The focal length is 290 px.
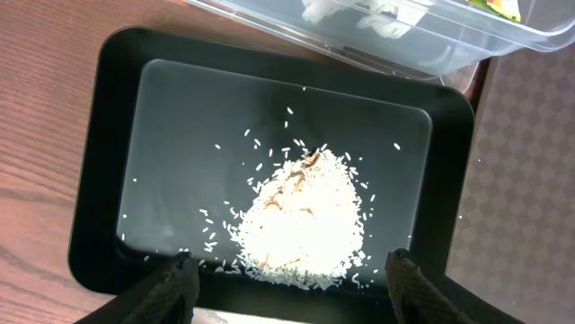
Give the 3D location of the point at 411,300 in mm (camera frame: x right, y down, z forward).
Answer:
(33, 37, 78)

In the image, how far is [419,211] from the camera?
9.89 inches

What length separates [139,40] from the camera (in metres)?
0.208

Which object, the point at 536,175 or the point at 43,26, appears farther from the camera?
the point at 536,175

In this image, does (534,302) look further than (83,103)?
Yes

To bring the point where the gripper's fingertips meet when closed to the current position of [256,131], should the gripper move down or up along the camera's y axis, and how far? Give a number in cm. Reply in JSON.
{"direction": "up", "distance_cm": 5.9}

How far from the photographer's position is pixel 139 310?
6.0 cm

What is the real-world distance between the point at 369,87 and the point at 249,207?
0.137 meters

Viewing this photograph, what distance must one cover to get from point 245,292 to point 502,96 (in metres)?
0.274

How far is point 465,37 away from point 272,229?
0.189 meters

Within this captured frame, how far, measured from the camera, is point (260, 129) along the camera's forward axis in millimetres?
242

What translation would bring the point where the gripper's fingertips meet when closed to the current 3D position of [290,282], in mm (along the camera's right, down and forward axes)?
(2, 67, 151)

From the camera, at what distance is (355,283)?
0.827 feet

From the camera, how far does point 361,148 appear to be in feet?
0.812

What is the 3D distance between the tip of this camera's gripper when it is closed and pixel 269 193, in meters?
0.149

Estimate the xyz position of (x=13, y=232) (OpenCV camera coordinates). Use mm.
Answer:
(-228, 58, 238)

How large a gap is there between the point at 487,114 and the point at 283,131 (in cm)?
17.8

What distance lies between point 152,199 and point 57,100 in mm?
112

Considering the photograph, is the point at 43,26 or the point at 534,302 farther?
the point at 534,302

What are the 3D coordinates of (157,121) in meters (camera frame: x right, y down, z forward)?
(-0.108, -0.034, 0.238)

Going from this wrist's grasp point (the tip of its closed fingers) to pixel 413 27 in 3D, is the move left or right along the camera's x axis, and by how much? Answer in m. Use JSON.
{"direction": "right", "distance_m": 0.077}

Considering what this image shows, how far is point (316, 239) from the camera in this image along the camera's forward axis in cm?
24.6

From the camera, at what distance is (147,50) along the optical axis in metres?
0.221

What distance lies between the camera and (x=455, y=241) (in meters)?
0.256

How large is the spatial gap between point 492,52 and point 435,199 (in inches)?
4.53
